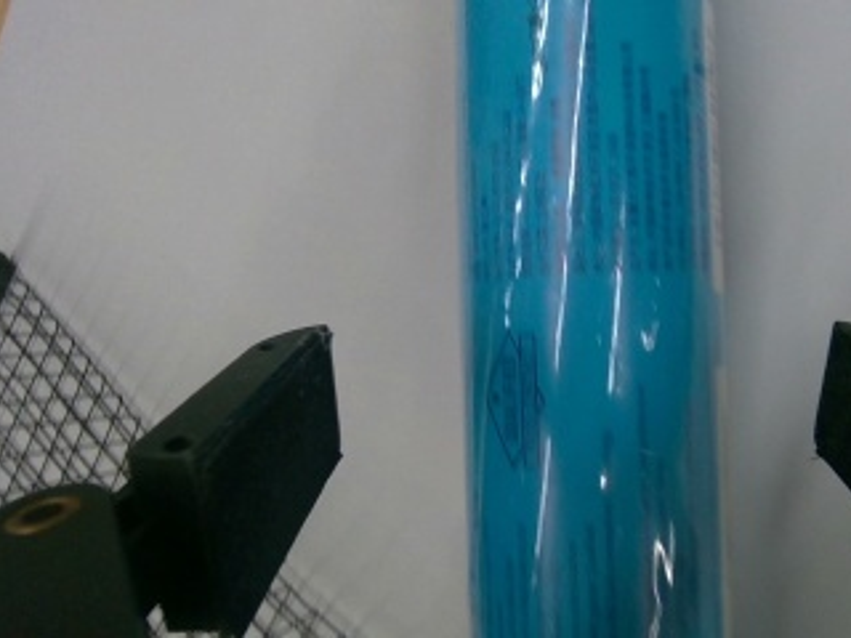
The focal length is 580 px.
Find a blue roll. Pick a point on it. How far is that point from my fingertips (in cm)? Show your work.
Where the fingertips would meet: pixel (568, 352), depth ≈ 11.2 cm
Blue roll: pixel (591, 256), depth ≈ 10.5 cm
Ahead = object depth - fingertip depth = 10.5 - 11.2 = -0.7 cm
Right of the fingertips ≈ 0.4 cm
Down from the fingertips ≈ -1.8 cm
Straight-line distance = √(ahead² + right² + down²) = √((-0.7)² + 0.4² + (-1.8)²) = 2.0 cm
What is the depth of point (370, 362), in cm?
18.9
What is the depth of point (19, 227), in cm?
25.2
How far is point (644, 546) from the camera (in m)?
0.104
